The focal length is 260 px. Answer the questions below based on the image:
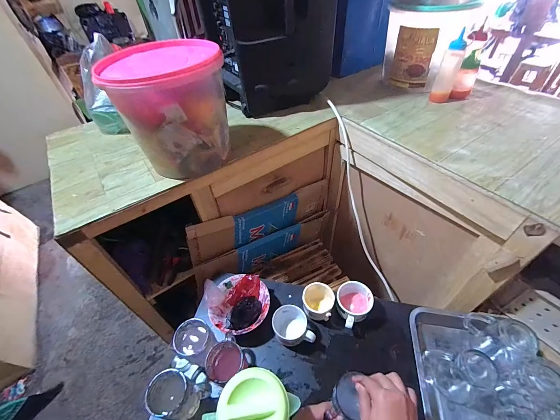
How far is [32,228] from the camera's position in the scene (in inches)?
81.84

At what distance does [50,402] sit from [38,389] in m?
0.106

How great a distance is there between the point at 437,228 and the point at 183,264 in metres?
0.764

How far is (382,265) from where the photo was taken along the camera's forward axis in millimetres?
960

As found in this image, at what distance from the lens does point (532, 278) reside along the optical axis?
2.189ft

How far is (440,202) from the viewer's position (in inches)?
25.91

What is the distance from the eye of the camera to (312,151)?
2.781ft

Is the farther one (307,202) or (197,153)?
(307,202)

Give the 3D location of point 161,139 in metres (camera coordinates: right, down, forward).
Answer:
(-0.257, -0.153, 0.563)

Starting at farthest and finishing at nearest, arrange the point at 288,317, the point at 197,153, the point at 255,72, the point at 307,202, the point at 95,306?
1. the point at 95,306
2. the point at 307,202
3. the point at 255,72
4. the point at 288,317
5. the point at 197,153

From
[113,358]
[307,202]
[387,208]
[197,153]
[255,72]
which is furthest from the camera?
[113,358]

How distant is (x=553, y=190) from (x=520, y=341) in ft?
1.053

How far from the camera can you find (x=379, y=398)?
15.11 inches

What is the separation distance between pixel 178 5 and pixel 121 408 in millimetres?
1802

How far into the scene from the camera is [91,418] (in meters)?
1.202

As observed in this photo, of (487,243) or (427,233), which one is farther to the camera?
(427,233)

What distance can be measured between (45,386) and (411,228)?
6.208 ft

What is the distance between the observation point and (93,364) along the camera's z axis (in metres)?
1.383

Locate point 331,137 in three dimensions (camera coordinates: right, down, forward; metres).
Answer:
(0.170, -0.241, 0.866)

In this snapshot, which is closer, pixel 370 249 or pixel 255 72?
pixel 255 72

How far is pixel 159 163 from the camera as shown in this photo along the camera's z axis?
630 mm

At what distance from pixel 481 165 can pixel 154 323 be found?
3.344ft

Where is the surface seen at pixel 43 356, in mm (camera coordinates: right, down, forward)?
(-1290, 796, 1406)
